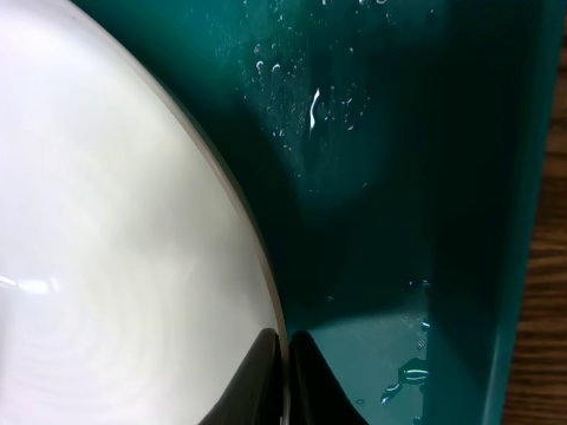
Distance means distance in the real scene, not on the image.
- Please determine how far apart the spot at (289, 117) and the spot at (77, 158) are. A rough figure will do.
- 6 centimetres
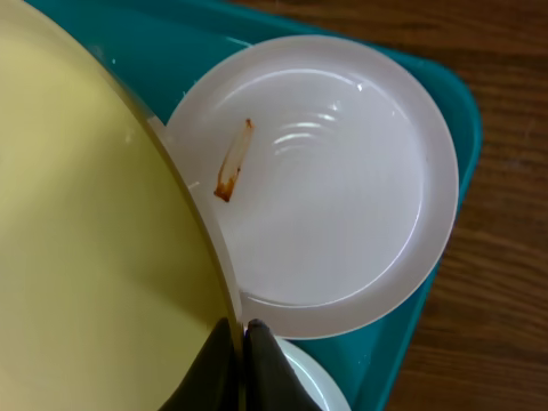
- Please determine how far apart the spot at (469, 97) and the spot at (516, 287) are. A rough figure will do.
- 14 centimetres
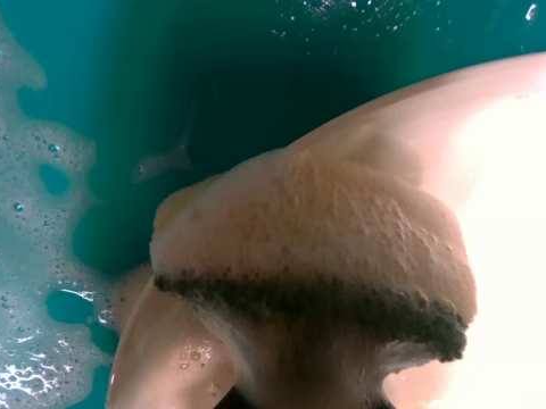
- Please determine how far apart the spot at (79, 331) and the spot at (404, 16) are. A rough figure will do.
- 11 centimetres
